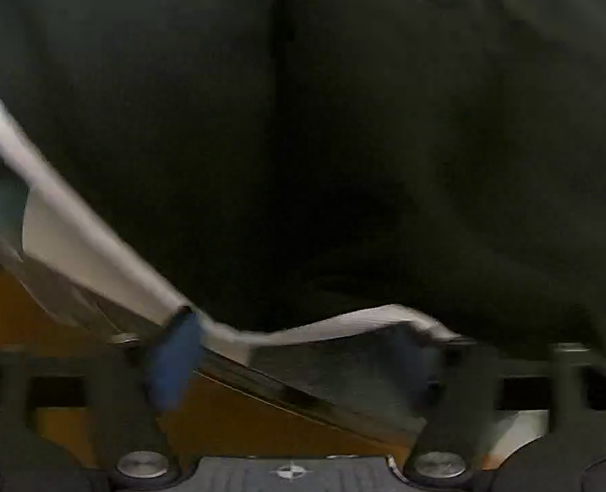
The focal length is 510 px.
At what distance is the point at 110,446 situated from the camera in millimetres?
67

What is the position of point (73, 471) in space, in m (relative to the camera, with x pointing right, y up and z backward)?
(-0.030, -0.031, -0.058)

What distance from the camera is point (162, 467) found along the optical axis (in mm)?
63

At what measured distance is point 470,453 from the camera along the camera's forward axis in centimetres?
6.5

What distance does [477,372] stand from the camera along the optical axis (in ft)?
0.29

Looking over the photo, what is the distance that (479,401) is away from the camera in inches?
3.13

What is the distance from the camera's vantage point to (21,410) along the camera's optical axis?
2.87 inches

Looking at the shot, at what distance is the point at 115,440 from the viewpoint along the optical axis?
0.07 m

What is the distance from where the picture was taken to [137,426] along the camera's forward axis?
7.2 cm

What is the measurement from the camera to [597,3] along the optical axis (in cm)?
33.5
